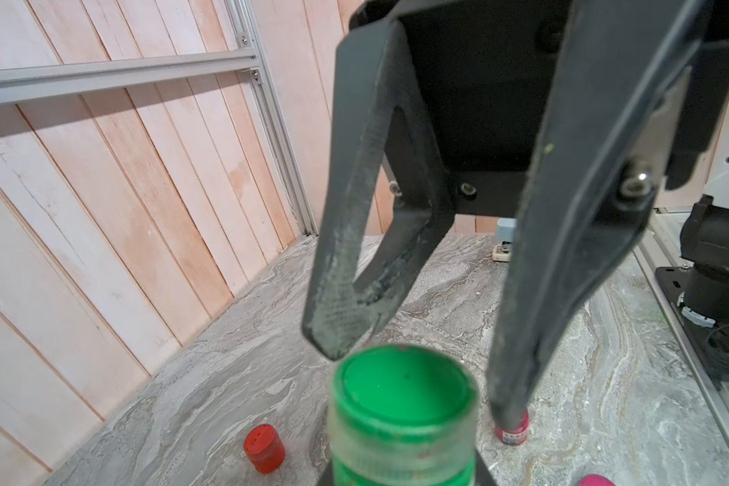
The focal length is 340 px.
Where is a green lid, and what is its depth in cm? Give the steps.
Position in the image: (403, 412)
Endpoints: (329, 409), (475, 422)
Apparent span = sqrt((475 - 329)**2 + (422 - 409)**2) = 147 px
Physical span ~ 2.9 cm
Depth = focal length * physical span / apparent span = 340 * 2.9 / 147 = 6.7 cm
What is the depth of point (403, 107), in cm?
9.5
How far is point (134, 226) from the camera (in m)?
0.497
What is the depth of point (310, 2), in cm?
61.6
